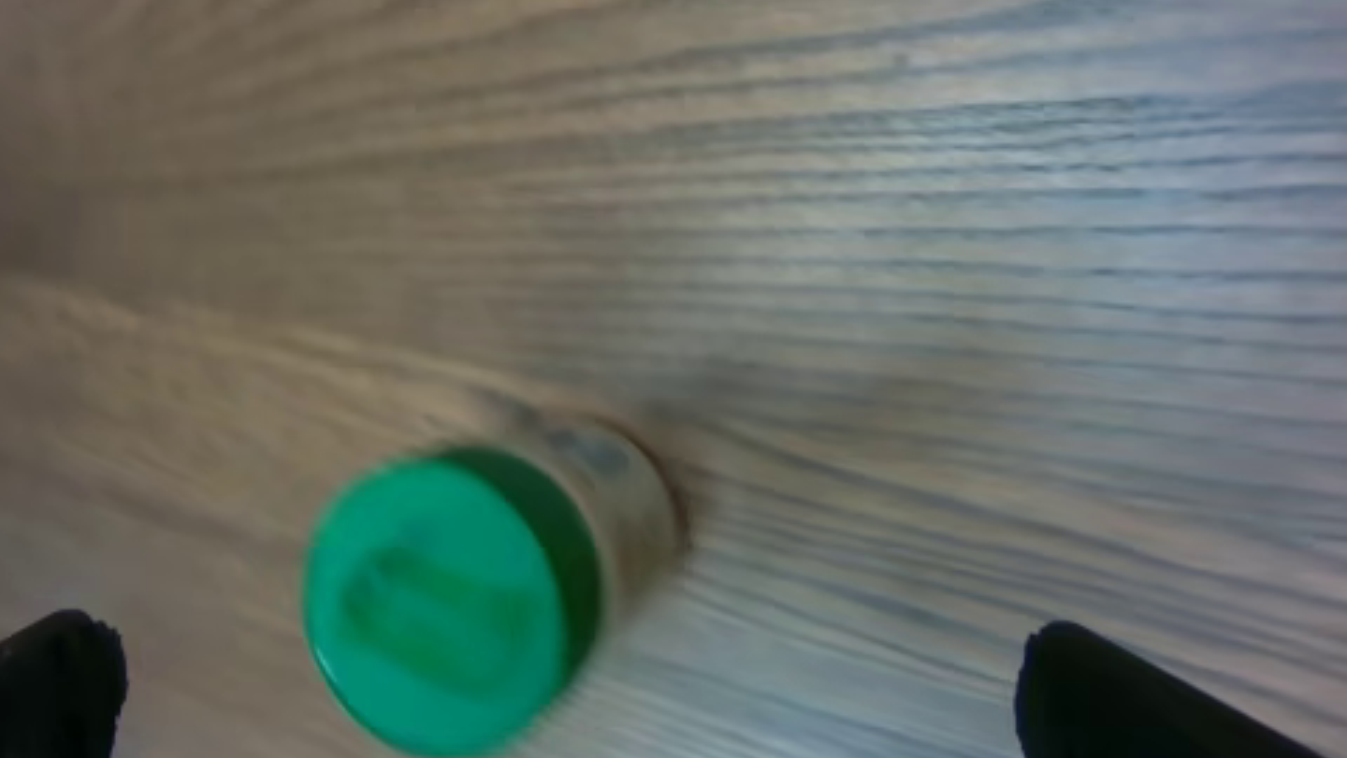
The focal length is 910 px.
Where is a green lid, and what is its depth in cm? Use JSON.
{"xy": [456, 562], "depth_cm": 19.1}
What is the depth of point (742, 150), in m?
0.253
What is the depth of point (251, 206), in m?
0.318
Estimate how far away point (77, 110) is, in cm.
35.0
